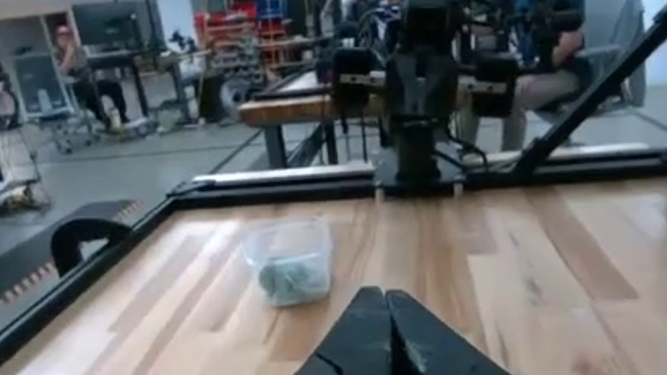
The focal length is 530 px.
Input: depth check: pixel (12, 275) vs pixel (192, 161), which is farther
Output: pixel (192, 161)
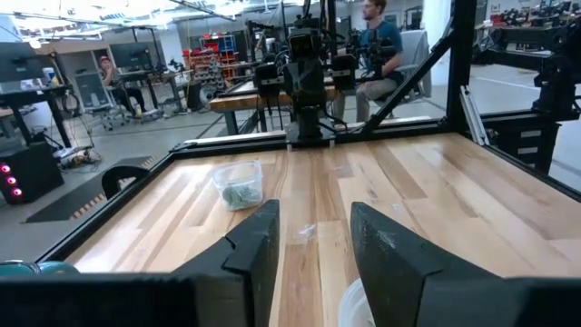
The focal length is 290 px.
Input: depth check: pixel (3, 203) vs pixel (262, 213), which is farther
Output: pixel (3, 203)
